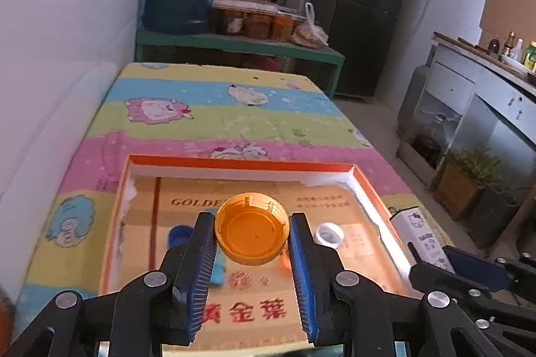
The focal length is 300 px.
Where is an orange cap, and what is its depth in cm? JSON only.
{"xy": [253, 224], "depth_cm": 12.4}
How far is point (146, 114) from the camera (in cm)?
49.5
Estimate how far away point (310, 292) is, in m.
0.077
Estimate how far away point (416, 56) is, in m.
2.076
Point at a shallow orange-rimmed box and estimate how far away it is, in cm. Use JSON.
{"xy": [253, 316], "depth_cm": 22.7}
